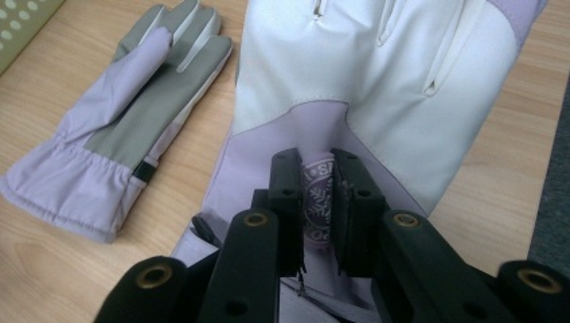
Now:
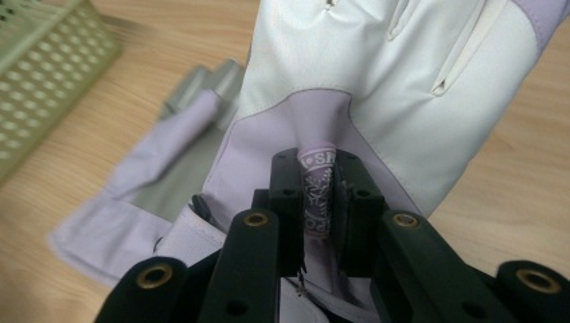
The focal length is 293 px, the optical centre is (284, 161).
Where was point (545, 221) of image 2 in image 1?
[496, 163]
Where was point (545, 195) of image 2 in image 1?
[499, 138]
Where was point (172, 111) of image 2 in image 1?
[127, 52]
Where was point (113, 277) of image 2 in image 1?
[66, 219]
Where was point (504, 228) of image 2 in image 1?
[457, 170]
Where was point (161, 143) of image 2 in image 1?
[114, 85]
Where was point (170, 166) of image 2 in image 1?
[124, 109]
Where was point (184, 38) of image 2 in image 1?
out of view
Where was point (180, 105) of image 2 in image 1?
[136, 47]
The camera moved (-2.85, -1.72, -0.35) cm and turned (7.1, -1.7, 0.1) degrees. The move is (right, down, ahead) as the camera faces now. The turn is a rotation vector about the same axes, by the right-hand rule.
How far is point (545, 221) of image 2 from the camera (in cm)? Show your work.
Same point in image 1: (496, 163)
Lens distortion: small
Corrected for the turn = (496, 163) rotated by (-7.1, 1.7, -0.1) degrees = (511, 200)
Parallax in x = 511 − 545 = -34 px
Pixels from centre = 511 − 284 = 227 px
Depth = (focal length × move right − pixels from centre × move ahead) / parallax = (293 × (-2.85) − 227 × (-0.35)) / (-34) = (-835.05 − (-79.45)) / (-34) = -755.6 / (-34) = 22.2 cm
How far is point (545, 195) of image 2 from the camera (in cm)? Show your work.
Same point in image 1: (499, 138)
Lens distortion: small
Corrected for the turn = (499, 138) rotated by (-7.1, 1.7, -0.1) degrees = (512, 174)
Parallax in x = 512 − 545 = -33 px
Pixels from centre = 512 − 284 = 228 px
Depth = (focal length × move right − pixels from centre × move ahead) / parallax = (293 × (-2.85) − 228 × (-0.35)) / (-33) = (-835.05 − (-79.8)) / (-33) = -755.25 / (-33) = 22.9 cm
